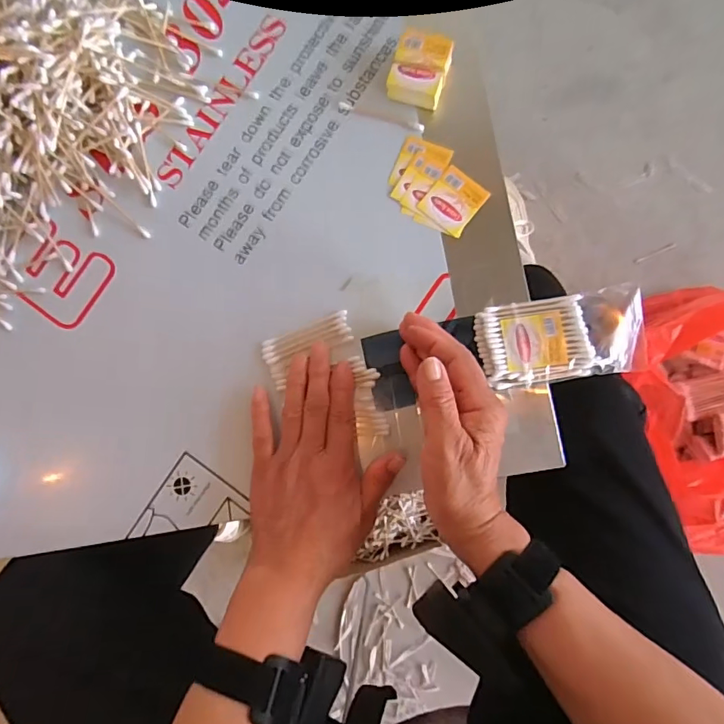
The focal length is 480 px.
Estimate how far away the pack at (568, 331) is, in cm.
35.9
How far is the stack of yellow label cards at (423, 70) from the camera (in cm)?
37.7
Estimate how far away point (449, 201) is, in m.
0.377
